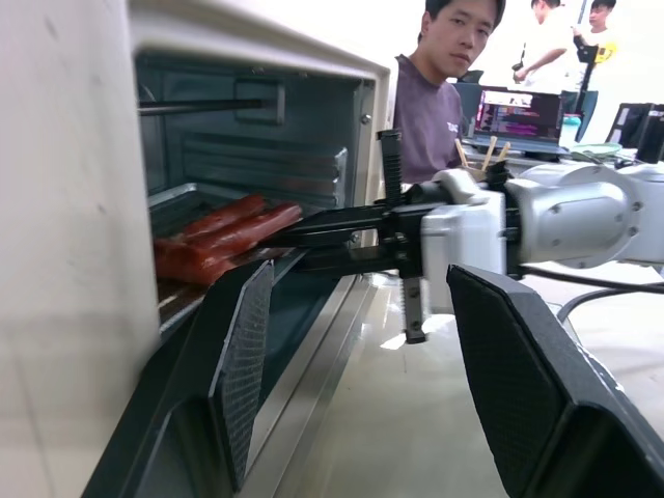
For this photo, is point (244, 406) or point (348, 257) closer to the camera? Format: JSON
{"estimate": "point (244, 406)"}
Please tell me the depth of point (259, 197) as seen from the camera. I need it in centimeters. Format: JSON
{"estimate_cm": 26.2}
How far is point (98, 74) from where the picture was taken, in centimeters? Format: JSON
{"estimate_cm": 7.2}
